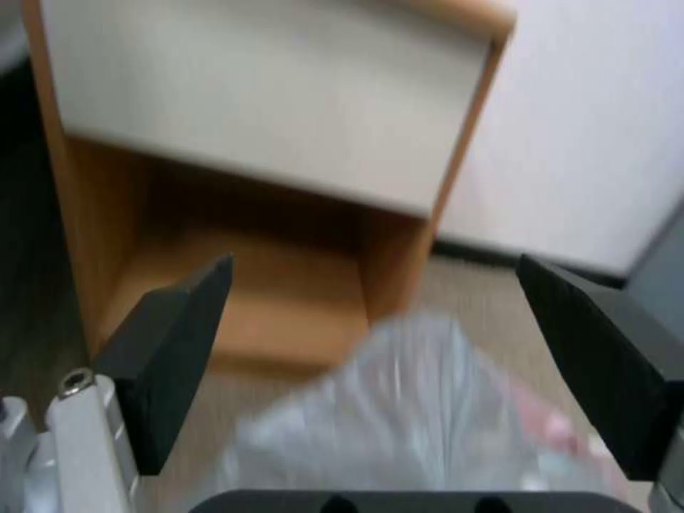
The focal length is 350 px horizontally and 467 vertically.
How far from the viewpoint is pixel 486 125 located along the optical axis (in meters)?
0.729

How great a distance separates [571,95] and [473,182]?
0.227 metres

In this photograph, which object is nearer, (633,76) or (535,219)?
(633,76)

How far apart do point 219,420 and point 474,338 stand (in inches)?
20.95

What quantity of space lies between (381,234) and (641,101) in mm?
651

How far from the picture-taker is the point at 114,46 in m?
0.280

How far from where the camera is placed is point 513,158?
778 millimetres

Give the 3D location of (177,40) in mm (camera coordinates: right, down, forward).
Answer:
(-136, -131, 282)

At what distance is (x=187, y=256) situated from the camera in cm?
55.4

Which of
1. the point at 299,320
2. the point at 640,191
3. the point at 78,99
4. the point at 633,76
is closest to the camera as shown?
the point at 78,99

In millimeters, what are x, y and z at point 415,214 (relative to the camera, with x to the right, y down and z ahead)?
(88, -38, 435)

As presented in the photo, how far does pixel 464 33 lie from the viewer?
30.5cm

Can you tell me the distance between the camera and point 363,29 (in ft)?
0.965

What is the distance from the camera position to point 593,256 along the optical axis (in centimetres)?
96.9

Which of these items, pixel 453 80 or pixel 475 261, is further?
pixel 475 261

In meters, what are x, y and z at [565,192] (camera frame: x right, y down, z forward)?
(0.534, -0.115, 0.843)

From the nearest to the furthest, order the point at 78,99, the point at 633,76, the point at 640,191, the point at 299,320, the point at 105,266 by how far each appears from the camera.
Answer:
the point at 78,99
the point at 105,266
the point at 299,320
the point at 633,76
the point at 640,191

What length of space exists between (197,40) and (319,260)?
387 millimetres

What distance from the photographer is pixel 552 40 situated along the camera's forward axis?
66.2 cm

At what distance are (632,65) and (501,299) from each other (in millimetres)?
447

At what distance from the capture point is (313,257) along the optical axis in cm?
63.6

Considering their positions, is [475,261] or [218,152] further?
[475,261]

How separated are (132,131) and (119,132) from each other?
0.012 meters
